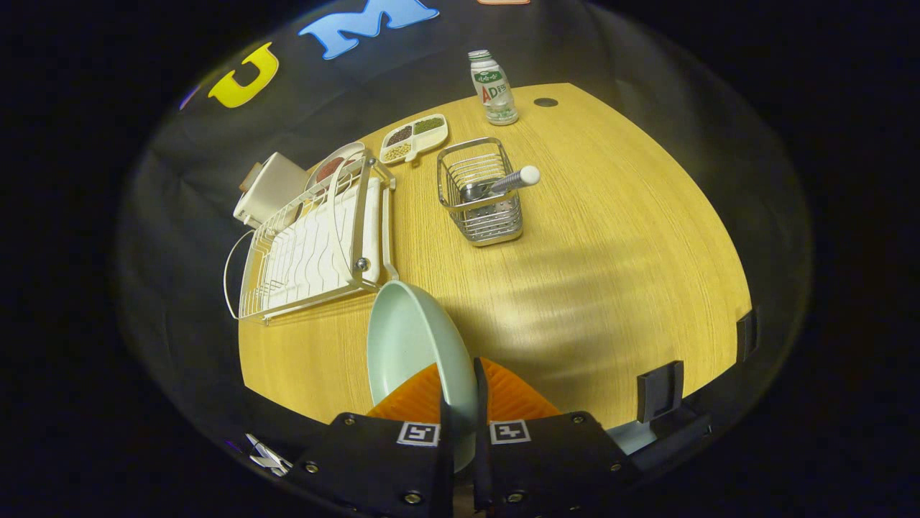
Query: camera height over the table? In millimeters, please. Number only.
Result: 254
